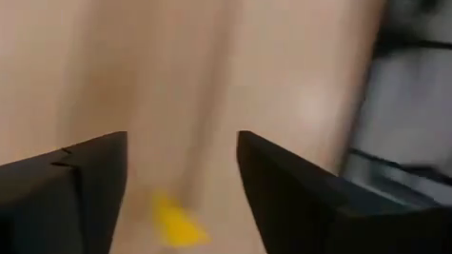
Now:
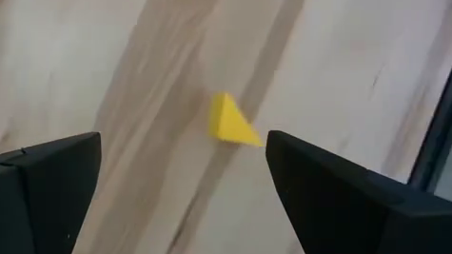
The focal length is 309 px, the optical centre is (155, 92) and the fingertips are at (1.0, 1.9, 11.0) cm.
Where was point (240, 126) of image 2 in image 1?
[182, 226]
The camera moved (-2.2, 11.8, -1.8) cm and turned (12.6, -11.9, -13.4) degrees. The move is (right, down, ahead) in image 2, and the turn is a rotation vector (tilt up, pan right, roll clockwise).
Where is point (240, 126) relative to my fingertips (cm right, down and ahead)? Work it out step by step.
Same point in image 1: (182, 226)
Lens distortion: small
Without the rotation = (182, 226) rotated by (-12.6, 11.9, 13.4) degrees = (210, 334)
Disparity in y = 334 − 126 = 208 px
Pixels from centre = 334 − 92 = 242 px
Depth = (focal length × move down − pixels from centre × move ahead) / disparity = (309 × 11.8 − 242 × (-1.8)) / 208 = (3646.2 − (-435.6)) / 208 = 4081.8 / 208 = 19.6 cm
Right of the camera = (x − centre x) × depth / focal length = (240 − 155) × 19.6 / 309 = 5.4 cm
Down from the camera = (y − centre y) × depth / focal length = (126 − 92) × 19.6 / 309 = 2.2 cm
From the fingertips = (right, down, depth) − fingertips = (5.4, 2.2, 19.6) − (1.0, 1.9, 11.0) = (4.4, 0.3, 8.6) cm
Between the fingers? no
